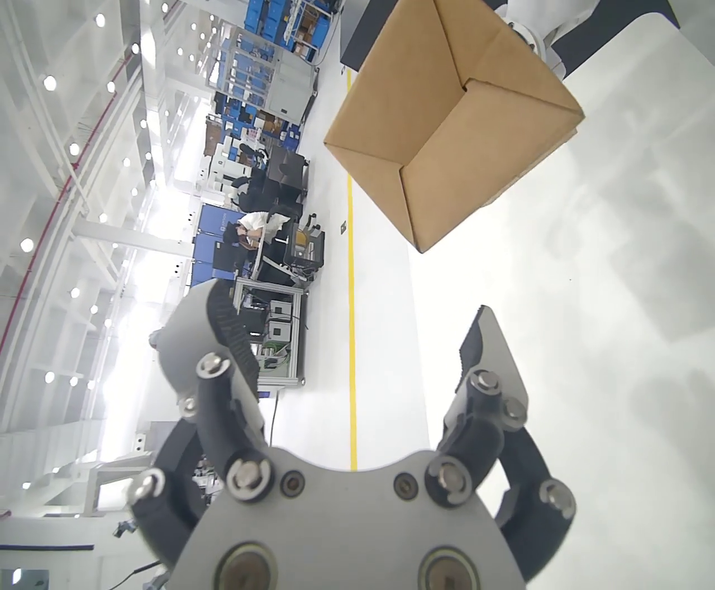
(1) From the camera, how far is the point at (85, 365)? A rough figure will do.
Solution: 196 inches.
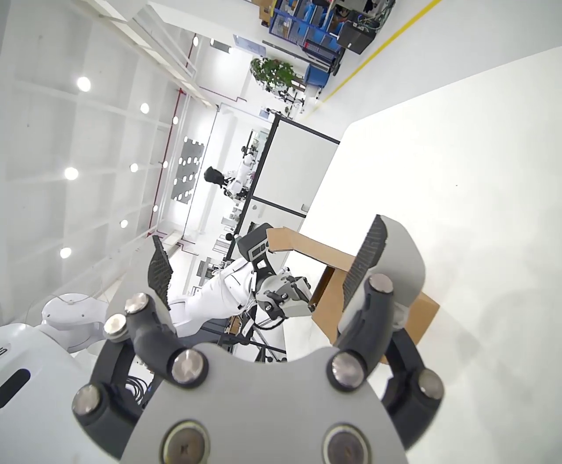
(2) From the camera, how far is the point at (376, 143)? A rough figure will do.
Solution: 17 inches.
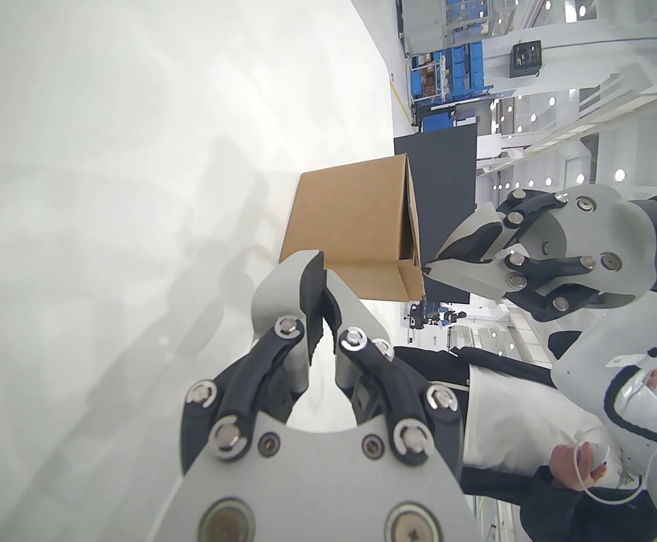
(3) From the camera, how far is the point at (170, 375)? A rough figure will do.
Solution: 4 inches.
